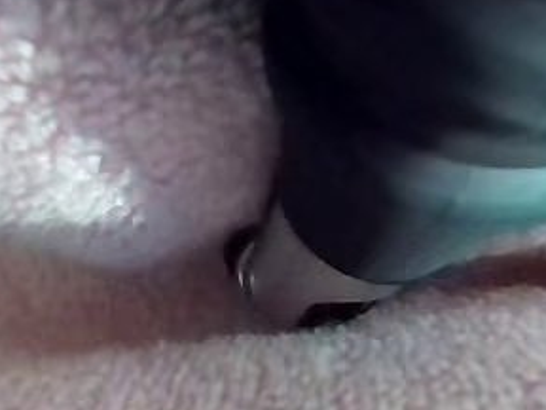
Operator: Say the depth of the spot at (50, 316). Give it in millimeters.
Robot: about 102 mm
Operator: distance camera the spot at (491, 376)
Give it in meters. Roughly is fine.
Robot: about 0.07 m
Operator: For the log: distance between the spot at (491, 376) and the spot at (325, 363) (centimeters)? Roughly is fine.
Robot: about 2 cm
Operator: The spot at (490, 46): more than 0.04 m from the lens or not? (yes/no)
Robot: yes
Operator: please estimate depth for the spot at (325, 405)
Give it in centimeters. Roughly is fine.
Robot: about 7 cm
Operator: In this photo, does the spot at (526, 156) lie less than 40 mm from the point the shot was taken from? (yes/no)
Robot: no
